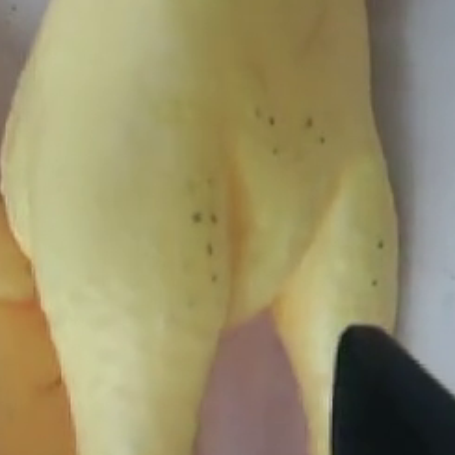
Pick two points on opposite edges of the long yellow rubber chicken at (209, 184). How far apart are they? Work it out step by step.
True span ≈ 8.3 cm
Endpoints: (4, 187), (388, 183)
Span in the image = √((388 - 4)² + (187 - 183)²) = 384 px
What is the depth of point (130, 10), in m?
0.168
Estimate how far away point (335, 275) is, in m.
0.193
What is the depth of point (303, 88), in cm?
18.3
